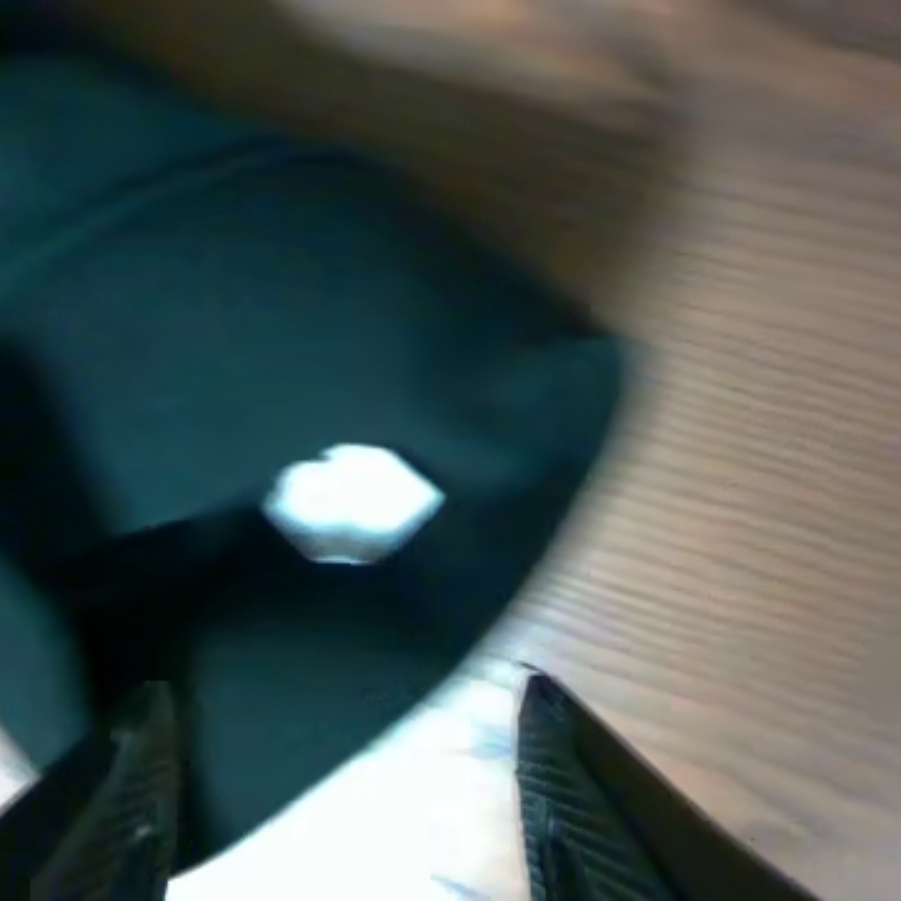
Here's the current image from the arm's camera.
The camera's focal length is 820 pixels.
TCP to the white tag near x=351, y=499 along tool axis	0.12 m.
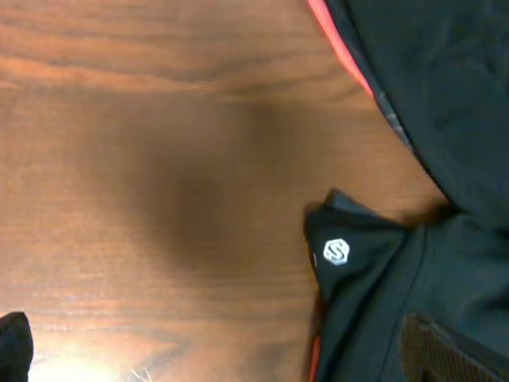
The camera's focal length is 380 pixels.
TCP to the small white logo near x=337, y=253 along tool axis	0.16 m.
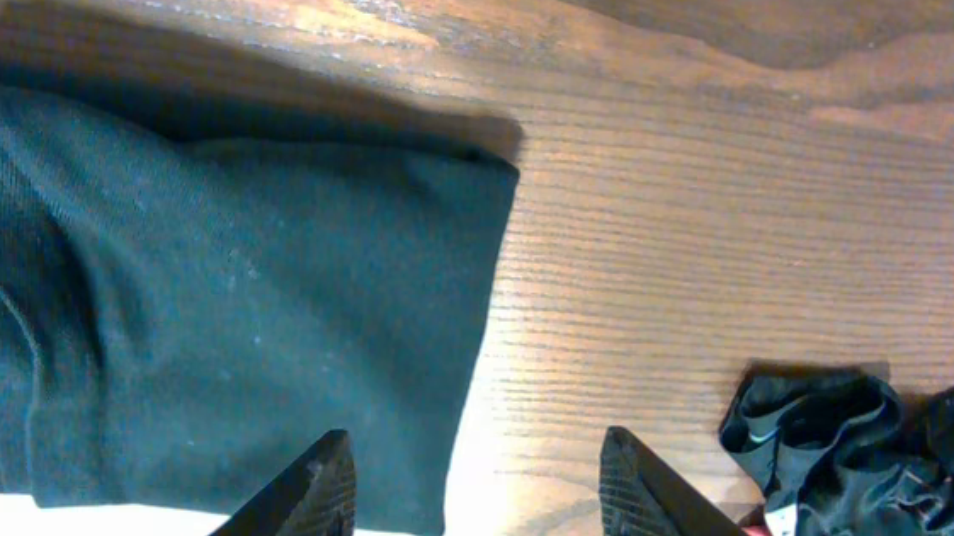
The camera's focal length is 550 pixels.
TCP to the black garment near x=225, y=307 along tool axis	0.09 m.
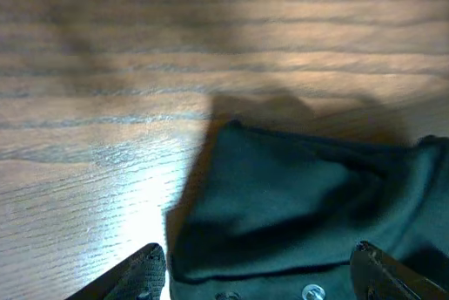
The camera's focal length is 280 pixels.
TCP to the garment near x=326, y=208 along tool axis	0.07 m.
